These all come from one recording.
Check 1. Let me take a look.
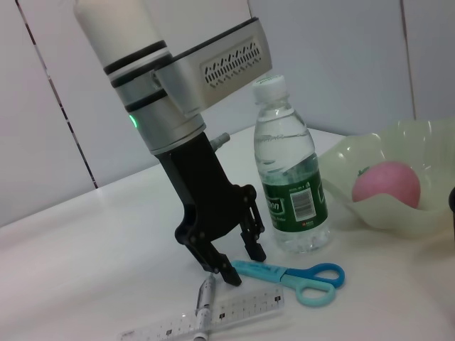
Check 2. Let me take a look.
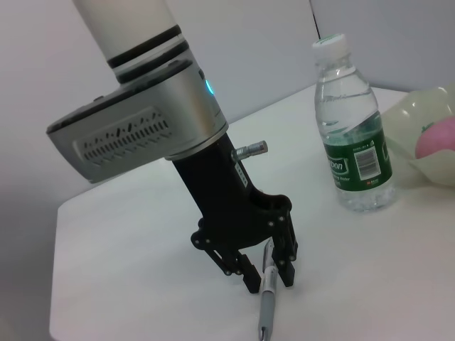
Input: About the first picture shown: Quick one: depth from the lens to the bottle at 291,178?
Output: Roughly 15.8 inches
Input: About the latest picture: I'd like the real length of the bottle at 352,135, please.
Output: Roughly 7.0 inches
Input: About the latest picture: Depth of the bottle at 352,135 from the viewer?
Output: Roughly 15.9 inches
